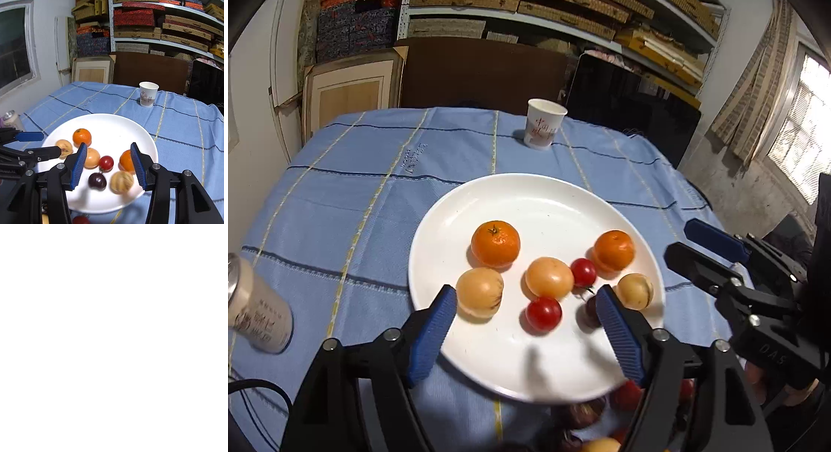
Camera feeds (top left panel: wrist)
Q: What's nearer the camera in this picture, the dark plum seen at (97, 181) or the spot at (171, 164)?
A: The dark plum seen at (97, 181)
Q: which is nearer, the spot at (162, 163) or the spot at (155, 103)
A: The spot at (162, 163)
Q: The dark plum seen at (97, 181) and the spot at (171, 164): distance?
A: 17.0 centimetres
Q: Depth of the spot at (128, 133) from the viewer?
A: 28.4 centimetres
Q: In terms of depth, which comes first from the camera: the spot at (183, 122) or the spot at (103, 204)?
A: The spot at (103, 204)
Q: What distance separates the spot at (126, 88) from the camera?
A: 55.1 centimetres
